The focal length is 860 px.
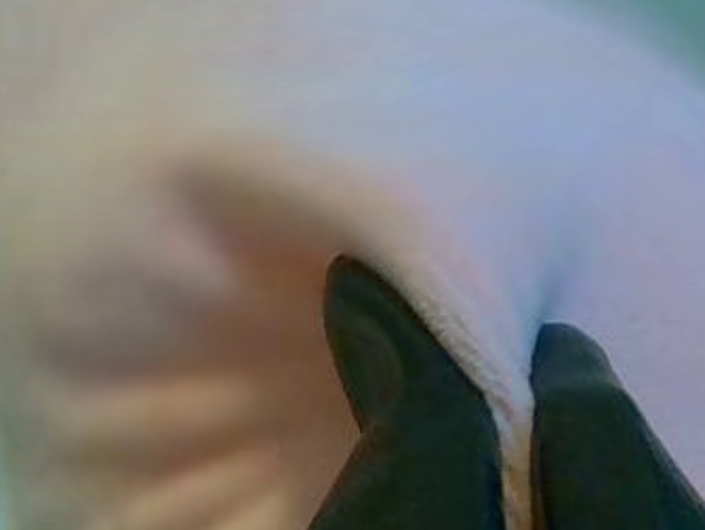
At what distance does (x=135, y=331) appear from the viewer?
0.129 m

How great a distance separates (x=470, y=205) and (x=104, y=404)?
0.067 m

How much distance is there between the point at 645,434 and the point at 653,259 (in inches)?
2.60

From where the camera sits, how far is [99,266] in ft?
0.443

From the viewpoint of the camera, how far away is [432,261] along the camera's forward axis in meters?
0.086

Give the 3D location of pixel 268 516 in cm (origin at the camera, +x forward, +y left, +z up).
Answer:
(11.0, 1.1, -3.2)

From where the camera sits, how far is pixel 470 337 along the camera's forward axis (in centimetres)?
7.9

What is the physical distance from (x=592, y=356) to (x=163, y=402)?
6.8 centimetres

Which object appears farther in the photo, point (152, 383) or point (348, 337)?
point (152, 383)

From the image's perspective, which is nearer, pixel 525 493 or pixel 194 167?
pixel 525 493

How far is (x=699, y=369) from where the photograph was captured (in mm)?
121

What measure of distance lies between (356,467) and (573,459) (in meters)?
0.017

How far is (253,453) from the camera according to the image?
0.375 feet

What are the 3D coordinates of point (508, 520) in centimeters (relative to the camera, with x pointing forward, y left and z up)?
(6.8, -1.3, -2.1)

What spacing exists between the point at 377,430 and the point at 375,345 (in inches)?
0.48

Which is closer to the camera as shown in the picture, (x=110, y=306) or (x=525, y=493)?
(x=525, y=493)

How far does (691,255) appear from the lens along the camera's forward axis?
13.6 centimetres

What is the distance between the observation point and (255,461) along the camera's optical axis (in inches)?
4.48

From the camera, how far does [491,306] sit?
8.3cm

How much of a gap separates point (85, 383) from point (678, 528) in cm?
9.9

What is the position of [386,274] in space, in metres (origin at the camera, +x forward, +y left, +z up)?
(0.088, -0.003, -0.001)
